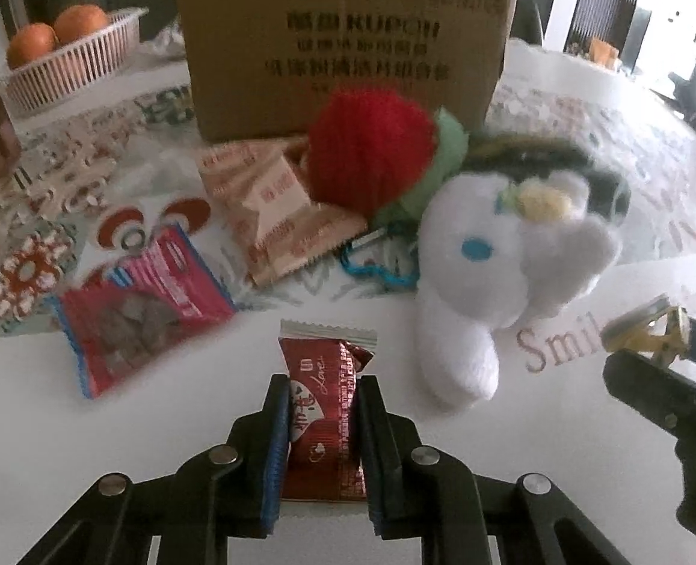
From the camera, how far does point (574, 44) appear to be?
1.965 metres

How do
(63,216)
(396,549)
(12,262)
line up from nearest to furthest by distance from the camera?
(396,549) → (12,262) → (63,216)

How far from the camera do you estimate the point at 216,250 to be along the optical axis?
194 millimetres

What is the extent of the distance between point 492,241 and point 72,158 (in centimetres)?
33.8

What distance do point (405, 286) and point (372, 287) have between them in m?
0.018

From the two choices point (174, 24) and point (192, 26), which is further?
point (174, 24)

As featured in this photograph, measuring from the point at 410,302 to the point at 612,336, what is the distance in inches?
3.91

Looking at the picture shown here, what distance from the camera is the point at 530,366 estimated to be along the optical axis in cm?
16.5

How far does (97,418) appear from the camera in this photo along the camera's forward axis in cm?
13.1

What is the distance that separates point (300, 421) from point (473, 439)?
0.082 metres

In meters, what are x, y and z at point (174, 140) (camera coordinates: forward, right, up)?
(0.262, -0.140, 0.117)

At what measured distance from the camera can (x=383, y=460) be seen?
0.078 meters

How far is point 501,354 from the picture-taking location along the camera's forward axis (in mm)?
168

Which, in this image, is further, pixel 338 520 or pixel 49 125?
pixel 49 125

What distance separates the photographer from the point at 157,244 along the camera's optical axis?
0.525ft

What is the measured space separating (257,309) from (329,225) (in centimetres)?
5.8

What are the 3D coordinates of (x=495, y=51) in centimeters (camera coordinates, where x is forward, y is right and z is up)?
(22.5, 11.5, 17.5)

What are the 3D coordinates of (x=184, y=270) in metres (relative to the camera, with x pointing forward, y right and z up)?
(0.160, -0.076, 0.006)

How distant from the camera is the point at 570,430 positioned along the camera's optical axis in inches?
5.75

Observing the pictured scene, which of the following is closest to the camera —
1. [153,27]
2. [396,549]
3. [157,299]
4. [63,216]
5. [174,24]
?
[396,549]

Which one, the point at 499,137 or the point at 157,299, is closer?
the point at 157,299

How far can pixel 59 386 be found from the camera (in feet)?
0.446

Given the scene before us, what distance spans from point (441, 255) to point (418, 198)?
1.78 inches
